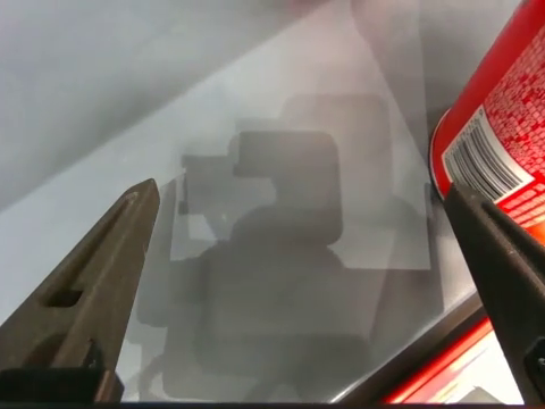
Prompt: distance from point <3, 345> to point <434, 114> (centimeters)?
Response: 15.6

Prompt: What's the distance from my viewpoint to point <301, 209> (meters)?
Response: 0.146

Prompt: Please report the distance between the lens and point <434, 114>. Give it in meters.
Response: 0.152

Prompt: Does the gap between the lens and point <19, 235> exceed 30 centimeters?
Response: No.

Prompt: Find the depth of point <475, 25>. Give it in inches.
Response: 6.4

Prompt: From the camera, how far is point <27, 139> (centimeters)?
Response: 17.2

